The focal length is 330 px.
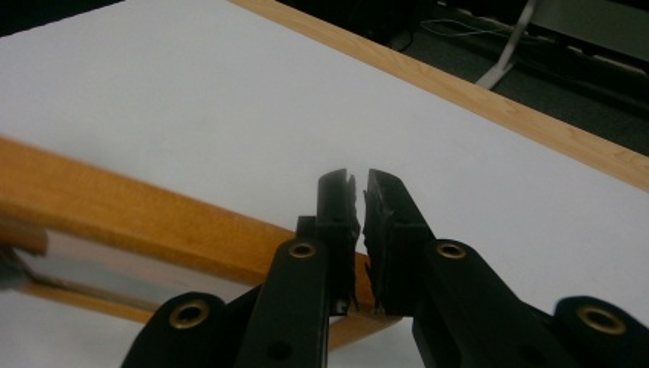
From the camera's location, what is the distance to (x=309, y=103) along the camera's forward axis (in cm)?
38.0

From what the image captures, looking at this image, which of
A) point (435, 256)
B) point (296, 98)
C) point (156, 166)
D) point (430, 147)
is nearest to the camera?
point (435, 256)

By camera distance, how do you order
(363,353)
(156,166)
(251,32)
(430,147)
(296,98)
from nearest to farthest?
(363,353), (156,166), (430,147), (296,98), (251,32)

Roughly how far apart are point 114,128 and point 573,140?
0.51 meters

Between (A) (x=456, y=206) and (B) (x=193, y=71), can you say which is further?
(B) (x=193, y=71)

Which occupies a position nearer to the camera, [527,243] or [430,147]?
[527,243]

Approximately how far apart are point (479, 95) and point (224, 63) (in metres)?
0.34

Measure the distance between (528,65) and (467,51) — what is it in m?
0.32

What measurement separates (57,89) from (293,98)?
0.27 m

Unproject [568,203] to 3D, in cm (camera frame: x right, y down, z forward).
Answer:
(22.5, 1.8, 30.4)

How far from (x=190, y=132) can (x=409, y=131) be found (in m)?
0.23

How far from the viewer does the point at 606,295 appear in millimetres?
248

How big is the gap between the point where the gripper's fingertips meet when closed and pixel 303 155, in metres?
0.22

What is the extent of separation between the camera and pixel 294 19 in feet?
1.82

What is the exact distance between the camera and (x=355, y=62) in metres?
0.45

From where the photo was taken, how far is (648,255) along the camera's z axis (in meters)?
0.27

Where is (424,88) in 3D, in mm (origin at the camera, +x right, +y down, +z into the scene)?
(135, -128, 446)

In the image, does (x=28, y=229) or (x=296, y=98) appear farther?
(x=296, y=98)

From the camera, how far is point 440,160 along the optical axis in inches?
13.05

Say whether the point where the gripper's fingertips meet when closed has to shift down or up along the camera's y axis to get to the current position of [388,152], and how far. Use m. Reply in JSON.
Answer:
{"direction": "up", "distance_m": 0.038}

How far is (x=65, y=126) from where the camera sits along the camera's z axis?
335 mm

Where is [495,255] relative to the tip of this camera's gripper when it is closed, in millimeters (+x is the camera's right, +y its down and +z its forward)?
(128, 51, 153)

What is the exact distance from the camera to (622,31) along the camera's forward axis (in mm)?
1521

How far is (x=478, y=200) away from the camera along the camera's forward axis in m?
0.30

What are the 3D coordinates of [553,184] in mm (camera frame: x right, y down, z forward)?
(221, 1, 318)

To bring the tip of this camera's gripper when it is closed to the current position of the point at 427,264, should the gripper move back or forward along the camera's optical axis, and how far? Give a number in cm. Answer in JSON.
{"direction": "back", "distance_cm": 4.5}

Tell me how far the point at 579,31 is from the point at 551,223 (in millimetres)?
1800
